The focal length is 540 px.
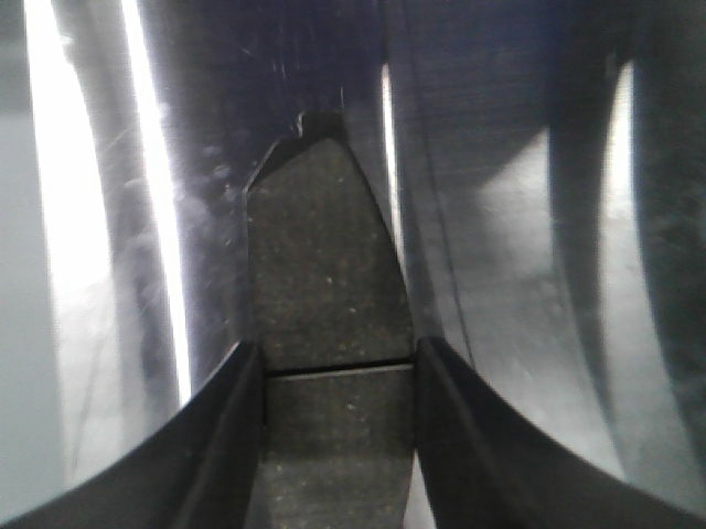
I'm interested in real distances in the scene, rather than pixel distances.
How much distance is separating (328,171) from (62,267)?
130mm

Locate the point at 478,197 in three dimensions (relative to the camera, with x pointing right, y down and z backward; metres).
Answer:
(0.055, -0.017, -0.215)

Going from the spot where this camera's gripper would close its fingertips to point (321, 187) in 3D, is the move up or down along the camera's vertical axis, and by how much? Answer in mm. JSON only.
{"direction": "up", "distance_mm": 41}

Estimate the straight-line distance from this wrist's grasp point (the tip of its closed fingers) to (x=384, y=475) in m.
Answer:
0.024

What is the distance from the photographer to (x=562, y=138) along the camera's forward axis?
0.223m

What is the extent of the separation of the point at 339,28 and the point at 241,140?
0.062 m

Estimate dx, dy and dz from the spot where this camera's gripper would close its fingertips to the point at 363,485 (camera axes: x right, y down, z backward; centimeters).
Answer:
(0.5, 2.4, -0.1)

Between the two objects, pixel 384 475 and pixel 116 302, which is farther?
pixel 116 302

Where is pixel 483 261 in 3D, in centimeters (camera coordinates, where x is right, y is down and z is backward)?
(5.6, 0.9, -21.1)

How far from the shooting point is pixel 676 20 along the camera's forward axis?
238mm

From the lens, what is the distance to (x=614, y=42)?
23.7 cm

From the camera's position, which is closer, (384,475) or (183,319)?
(384,475)

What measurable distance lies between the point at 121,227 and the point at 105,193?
0.047 ft

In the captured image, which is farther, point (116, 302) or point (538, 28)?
point (538, 28)

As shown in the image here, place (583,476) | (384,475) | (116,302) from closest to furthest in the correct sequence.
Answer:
(583,476) < (384,475) < (116,302)

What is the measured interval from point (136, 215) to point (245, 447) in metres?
0.132

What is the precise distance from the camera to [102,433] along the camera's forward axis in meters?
0.195

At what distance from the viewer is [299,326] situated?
115 millimetres

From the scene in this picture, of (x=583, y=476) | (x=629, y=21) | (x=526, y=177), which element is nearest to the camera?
(x=583, y=476)

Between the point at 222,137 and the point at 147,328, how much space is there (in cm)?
7.7

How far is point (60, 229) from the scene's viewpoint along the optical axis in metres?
0.198

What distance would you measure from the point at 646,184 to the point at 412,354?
0.526 ft

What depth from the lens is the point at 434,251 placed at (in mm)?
210

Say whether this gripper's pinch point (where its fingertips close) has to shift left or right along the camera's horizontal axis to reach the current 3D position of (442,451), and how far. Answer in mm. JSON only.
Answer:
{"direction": "right", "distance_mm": 18}

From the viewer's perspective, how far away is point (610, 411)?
0.206 meters

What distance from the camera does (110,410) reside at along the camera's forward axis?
19.9 cm

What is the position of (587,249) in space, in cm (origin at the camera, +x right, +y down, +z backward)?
(9.8, 0.4, -21.6)
